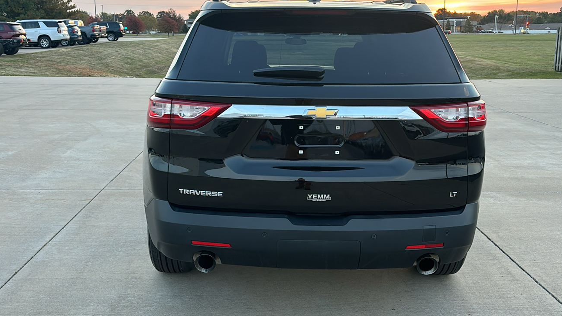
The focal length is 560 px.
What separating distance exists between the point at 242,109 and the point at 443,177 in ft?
3.60

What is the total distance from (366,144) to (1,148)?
6.45 m

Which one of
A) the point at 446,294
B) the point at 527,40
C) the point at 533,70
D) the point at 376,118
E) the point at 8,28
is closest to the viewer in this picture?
the point at 376,118

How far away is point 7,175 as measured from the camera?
6.34 metres

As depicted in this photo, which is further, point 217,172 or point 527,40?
point 527,40

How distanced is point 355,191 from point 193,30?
4.26ft

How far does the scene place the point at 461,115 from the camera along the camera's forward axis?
2.88 m

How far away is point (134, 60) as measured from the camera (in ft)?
124

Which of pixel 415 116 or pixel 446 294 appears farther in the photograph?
pixel 446 294

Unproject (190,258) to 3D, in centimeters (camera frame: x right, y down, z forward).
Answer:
(-50, 55, 309)

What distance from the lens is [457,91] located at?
287cm

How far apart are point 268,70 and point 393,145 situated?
0.75 m

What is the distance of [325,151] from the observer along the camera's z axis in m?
2.82

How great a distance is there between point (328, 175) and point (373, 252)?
1.56 ft

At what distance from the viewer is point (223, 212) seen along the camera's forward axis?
115 inches

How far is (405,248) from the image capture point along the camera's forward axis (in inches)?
115

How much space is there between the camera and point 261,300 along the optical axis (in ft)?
11.6

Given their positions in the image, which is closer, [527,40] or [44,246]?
[44,246]

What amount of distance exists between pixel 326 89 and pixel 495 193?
12.1ft

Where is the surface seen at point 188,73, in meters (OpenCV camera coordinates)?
(-0.49, -0.44, 2.93)

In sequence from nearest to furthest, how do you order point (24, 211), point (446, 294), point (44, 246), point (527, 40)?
point (446, 294)
point (44, 246)
point (24, 211)
point (527, 40)

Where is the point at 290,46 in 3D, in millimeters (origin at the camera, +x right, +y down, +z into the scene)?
(60, -666, 3294)

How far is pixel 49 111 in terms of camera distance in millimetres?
10988
